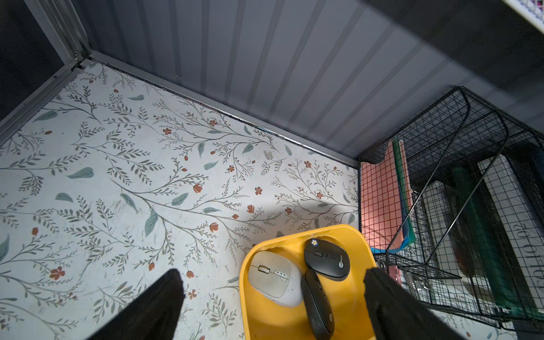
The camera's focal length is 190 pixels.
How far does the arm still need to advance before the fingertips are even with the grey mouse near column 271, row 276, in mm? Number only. 133
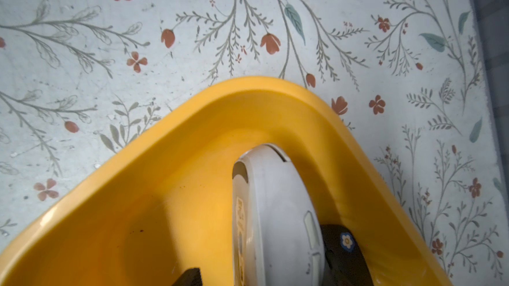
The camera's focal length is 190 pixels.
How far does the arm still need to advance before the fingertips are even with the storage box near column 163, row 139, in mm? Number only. 10
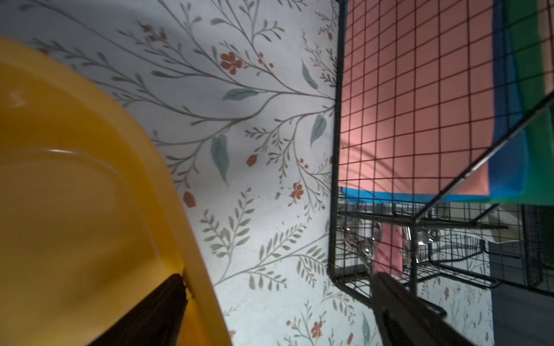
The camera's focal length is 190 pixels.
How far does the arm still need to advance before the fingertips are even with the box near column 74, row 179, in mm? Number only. 22
